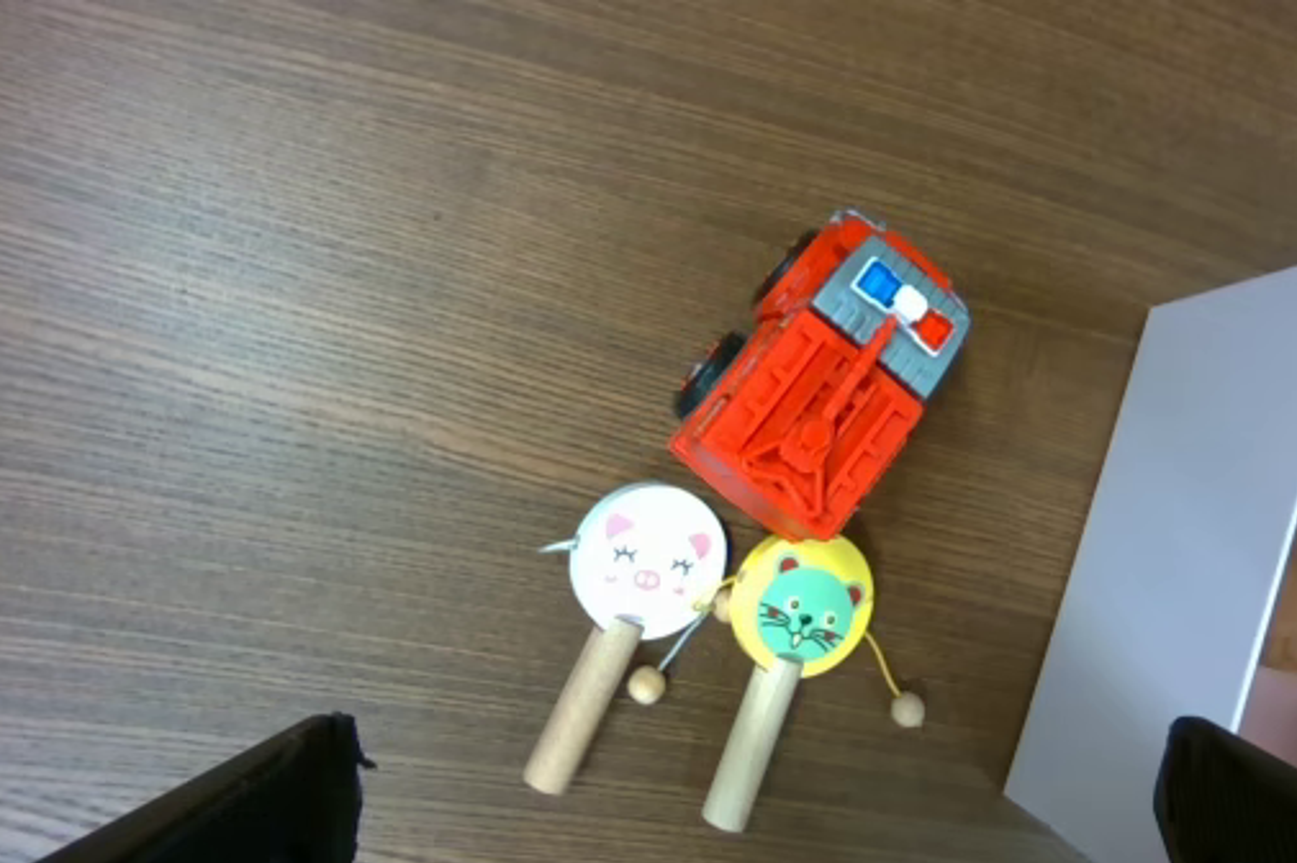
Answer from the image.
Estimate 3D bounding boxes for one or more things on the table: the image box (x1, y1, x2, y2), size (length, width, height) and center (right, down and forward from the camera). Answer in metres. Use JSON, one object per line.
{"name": "red toy truck", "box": [670, 211, 968, 539], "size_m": [0.084, 0.054, 0.073], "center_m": [0.046, -0.014, 0.246]}
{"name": "wooden rattle drum", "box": [524, 483, 727, 794], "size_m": [0.099, 0.048, 0.021], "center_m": [-0.017, 0.060, 0.264]}

